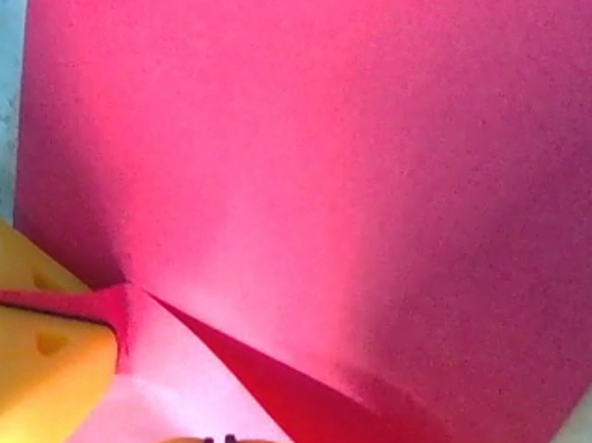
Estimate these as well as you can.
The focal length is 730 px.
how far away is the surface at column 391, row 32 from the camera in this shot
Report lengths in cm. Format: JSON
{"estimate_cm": 8.7}
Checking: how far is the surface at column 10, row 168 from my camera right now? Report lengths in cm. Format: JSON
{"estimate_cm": 13.4}
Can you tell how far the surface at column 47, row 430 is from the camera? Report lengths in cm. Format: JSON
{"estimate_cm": 11.2}
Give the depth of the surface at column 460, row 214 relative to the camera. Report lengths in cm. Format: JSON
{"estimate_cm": 8.9}
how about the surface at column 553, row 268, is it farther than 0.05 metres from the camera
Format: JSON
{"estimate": true}
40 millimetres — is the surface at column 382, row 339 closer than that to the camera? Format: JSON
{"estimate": false}
